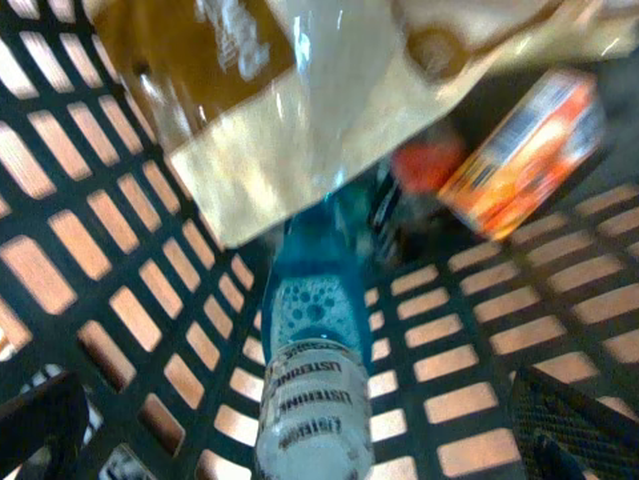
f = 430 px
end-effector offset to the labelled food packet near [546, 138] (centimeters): right by 12.1, up by 2.5, forward by 14.1
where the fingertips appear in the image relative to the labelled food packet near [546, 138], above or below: below
